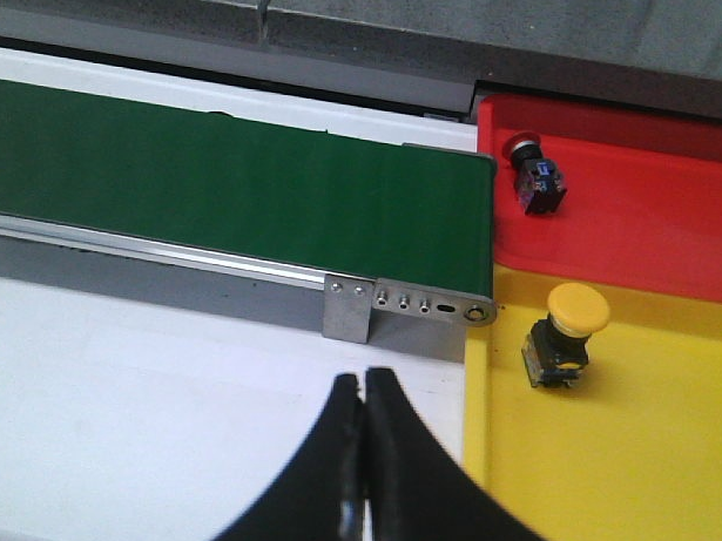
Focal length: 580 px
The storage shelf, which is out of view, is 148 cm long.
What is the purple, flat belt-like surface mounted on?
It's green, not purple, on a metal frame.

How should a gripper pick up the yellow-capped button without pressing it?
Grip it by the sides of its dark body and avoid pushing down on the cap.

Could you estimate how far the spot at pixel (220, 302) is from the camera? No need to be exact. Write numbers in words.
Forty-four centimetres.

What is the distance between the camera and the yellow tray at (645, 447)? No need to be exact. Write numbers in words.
Thirty-eight centimetres.

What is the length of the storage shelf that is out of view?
148 cm

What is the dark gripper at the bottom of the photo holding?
Nothing

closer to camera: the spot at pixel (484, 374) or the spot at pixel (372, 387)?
The spot at pixel (372, 387).

